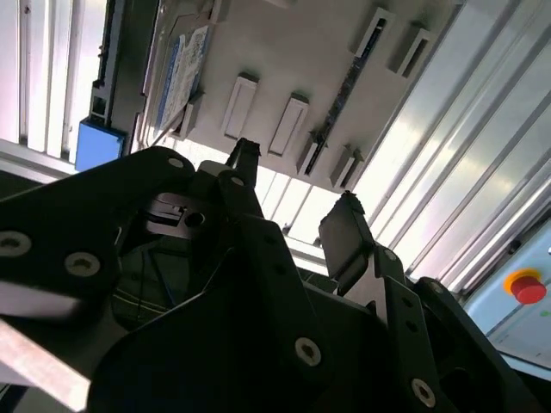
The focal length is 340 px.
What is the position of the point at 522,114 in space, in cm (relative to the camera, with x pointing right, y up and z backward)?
(22.5, 8.2, -30.6)

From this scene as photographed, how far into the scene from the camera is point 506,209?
357 mm

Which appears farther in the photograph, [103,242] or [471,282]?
[471,282]

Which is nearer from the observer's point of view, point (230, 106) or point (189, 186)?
point (189, 186)

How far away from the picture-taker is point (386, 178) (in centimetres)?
34.4

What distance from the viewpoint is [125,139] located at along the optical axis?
0.535ft

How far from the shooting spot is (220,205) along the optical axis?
0.336 feet

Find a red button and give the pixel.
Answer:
(527, 286)

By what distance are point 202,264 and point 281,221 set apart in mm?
274

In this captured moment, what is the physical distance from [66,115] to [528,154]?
17.37 inches

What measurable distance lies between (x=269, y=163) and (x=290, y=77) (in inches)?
3.21

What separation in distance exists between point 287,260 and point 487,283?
1.256ft

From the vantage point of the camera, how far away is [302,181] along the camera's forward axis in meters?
0.340

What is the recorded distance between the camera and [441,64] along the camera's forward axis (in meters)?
0.287

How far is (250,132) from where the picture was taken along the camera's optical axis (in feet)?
1.024

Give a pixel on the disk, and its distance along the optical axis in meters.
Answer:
(182, 72), 0.213 meters

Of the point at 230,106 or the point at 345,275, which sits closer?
the point at 345,275

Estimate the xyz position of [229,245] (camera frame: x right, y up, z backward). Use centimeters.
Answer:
(-1.2, -1.1, -9.3)

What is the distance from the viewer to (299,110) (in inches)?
11.59
